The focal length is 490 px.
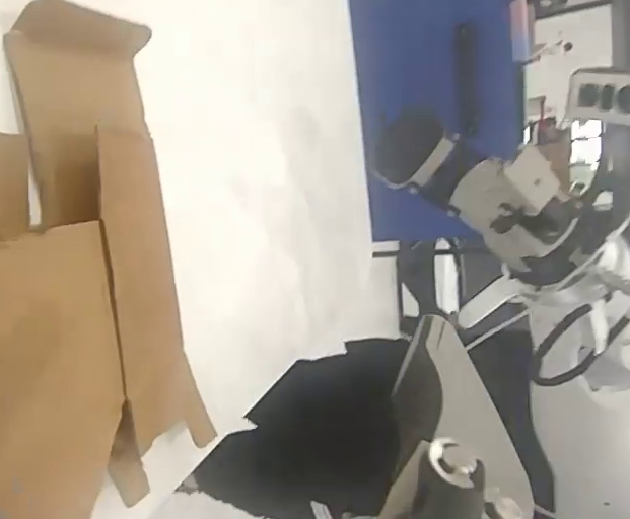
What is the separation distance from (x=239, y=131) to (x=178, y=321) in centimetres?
16.2

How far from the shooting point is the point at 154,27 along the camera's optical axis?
0.878 ft

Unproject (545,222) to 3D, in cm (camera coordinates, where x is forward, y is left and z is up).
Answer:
(36.9, -15.0, 2.4)

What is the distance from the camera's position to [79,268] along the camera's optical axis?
17.7cm

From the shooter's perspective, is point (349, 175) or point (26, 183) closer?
point (26, 183)

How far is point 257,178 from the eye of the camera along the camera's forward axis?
37.2cm

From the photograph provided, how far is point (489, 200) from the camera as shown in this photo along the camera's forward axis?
383 mm

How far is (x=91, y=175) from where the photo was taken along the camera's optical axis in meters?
0.211

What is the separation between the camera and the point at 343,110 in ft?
1.827

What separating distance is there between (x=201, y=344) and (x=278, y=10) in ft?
0.946

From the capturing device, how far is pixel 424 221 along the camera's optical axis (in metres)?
0.742

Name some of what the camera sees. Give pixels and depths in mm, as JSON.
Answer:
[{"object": "carton", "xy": [33, 271], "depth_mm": 158}]

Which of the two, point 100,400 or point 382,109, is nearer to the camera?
point 100,400

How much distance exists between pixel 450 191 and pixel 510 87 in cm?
36.0

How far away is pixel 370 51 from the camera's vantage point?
70.7 cm

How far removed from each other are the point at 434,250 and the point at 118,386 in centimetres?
331.8

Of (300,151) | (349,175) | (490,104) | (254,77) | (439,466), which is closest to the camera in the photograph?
(439,466)

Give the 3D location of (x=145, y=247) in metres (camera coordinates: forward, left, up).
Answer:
(0.218, 0.078, 0.006)
